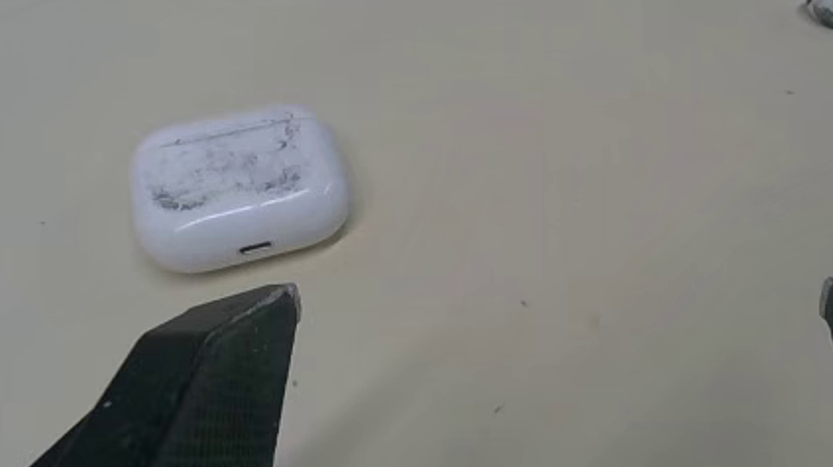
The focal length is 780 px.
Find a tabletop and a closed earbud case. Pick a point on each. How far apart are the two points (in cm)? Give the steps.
Tabletop: pixel (564, 362), depth ≈ 18.6 cm
Closed earbud case: pixel (238, 187), depth ≈ 19.1 cm
Offset across the image ≈ 9.1 cm
Depth offset = 19.1 - 18.6 = 0.5 cm
Straight-line distance = √(offset across the image² + depth offset²) = √(9.1² + 0.5²) = 9.1 cm
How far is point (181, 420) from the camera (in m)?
0.066
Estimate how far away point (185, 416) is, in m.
0.067
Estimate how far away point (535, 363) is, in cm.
18.7
